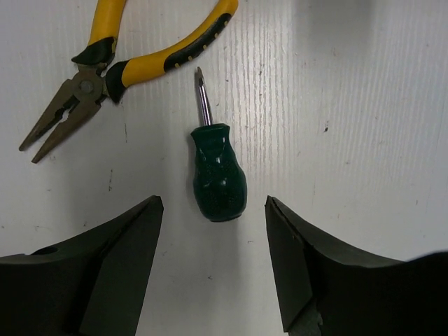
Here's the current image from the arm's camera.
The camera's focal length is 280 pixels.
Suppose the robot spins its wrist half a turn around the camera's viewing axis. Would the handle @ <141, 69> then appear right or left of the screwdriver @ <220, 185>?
right
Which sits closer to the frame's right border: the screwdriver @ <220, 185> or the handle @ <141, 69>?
the screwdriver
